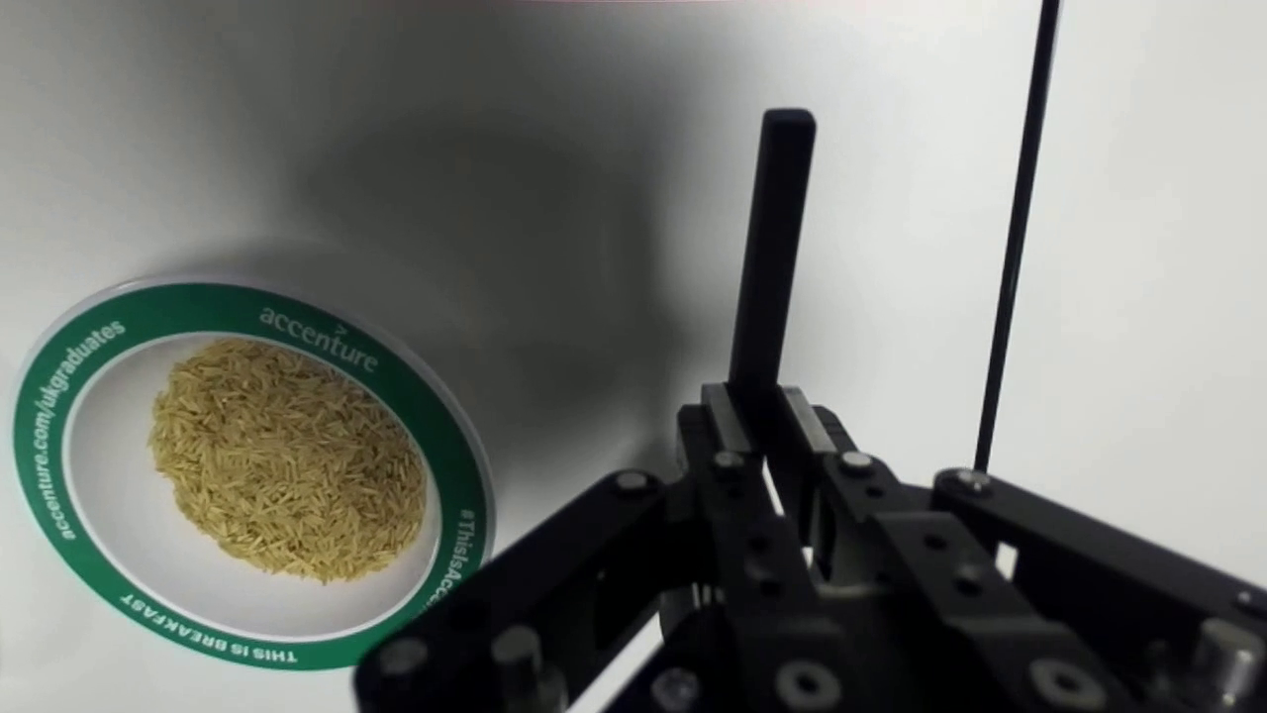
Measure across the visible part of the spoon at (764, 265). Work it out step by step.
Physical span: about 1.1 cm
Edge pixels: (744, 263), (794, 270)
Span in pixels = sqrt((794 - 744)^2 + (270 - 263)^2) = 50 px
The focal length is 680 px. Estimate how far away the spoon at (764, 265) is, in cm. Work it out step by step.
Distance = focal length * physical span / span in pixels = 680 * 1.1 / 50 = 15.0 cm
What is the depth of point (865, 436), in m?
0.284
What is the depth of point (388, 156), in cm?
23.8
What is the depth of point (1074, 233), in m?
0.249
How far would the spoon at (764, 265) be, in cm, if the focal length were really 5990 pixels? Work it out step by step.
Distance = focal length * physical span / span in pixels = 5990 * 1.1 / 50 = 131.8 cm
